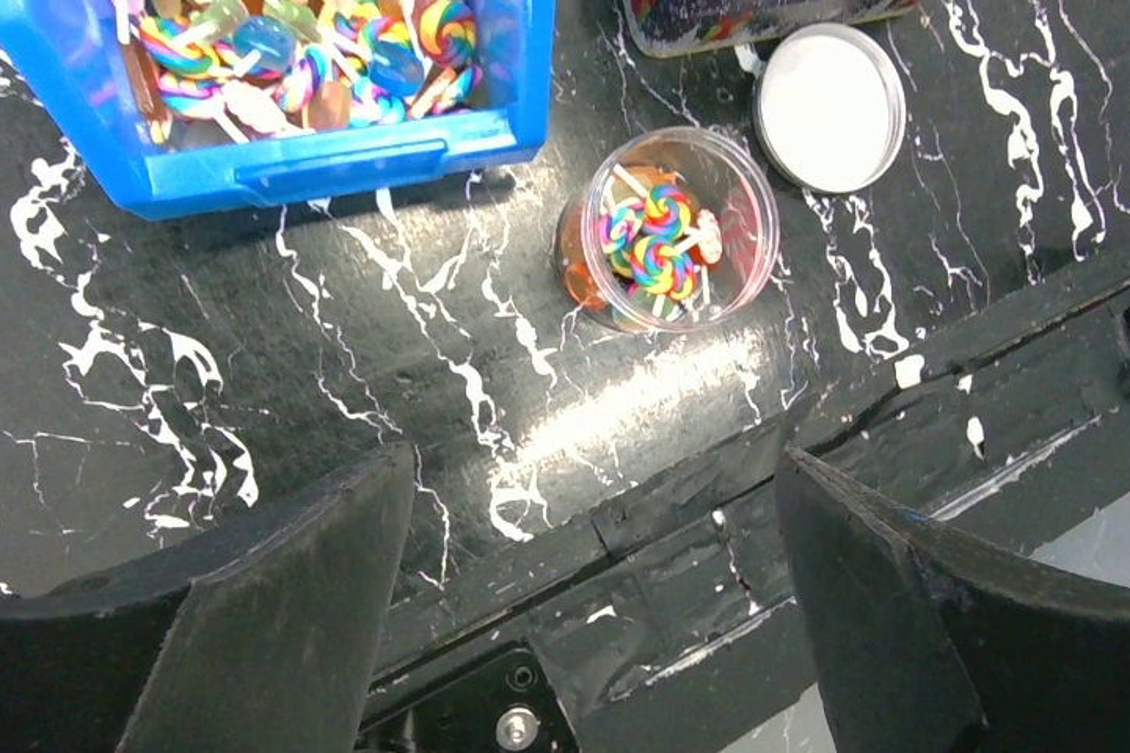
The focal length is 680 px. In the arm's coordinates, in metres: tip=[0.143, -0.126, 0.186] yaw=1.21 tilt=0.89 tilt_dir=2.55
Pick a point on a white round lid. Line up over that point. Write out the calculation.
White round lid: pixel (827, 93)
Where the gripper would land: (493, 415)
Error right in the image ≈ 0.172 m
Error up in the image ≈ 0.167 m
Image right, in the arm's axes = (cos(yaw), sin(yaw)) = (cos(1.21), sin(1.21)) = (0.353, 0.936)
Image up, in the arm's axes = (-sin(yaw), cos(yaw)) = (-0.936, 0.353)
Move = error right × image right + error up × image up = 0.172 × (0.353, 0.936) + 0.167 × (-0.936, 0.353) = (-0.096, 0.220) m
Goal = tip + move = (0.143, -0.126) + (-0.096, 0.220) = (0.047, 0.094) m
Length of the move = √((-0.096)² + 0.220²) = 0.240 m
Lined up before the move (within 0.02 m)? 0.240 ≥ 0.02, so no
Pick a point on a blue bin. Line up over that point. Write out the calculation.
Blue bin: pixel (320, 168)
Where the gripper would land: (493, 415)
Error right in the image ≈ -0.069 m
Error up in the image ≈ 0.093 m
Image right, in the arm's axes = (cos(yaw), sin(yaw)) = (cos(1.21), sin(1.21)) = (0.353, 0.936)
Image up, in the arm's axes = (-sin(yaw), cos(yaw)) = (-0.936, 0.353)
Move = error right × image right + error up × image up = -0.069 × (0.353, 0.936) + 0.093 × (-0.936, 0.353) = (-0.111, -0.032) m
Goal = tip + move = (0.143, -0.126) + (-0.111, -0.032) = (0.032, -0.158) m
Length of the move = √((-0.111)² + (-0.032)²) = 0.116 m
Lined up before the move (within 0.02 m)? 0.116 ≥ 0.02, so no
